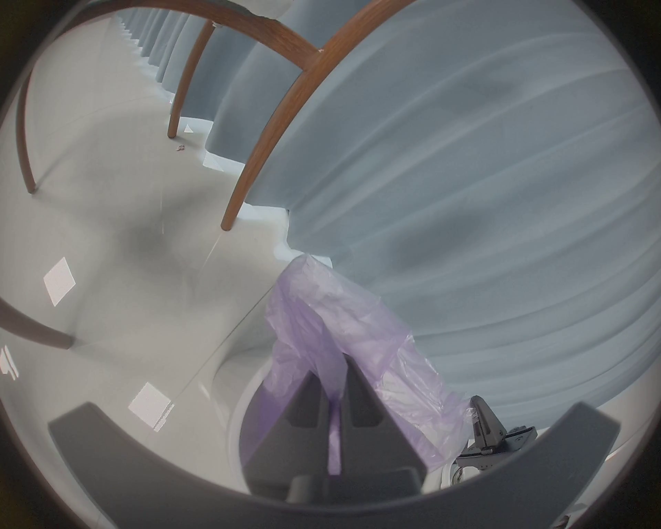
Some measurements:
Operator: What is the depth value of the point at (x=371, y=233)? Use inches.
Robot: 17.0 inches
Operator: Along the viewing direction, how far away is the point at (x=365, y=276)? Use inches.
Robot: 17.9 inches
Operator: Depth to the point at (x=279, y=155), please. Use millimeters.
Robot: 310 millimeters
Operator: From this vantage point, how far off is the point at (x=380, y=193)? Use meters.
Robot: 0.302 meters
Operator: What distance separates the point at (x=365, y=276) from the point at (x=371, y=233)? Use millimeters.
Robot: 110 millimeters
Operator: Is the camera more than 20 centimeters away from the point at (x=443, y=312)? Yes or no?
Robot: yes
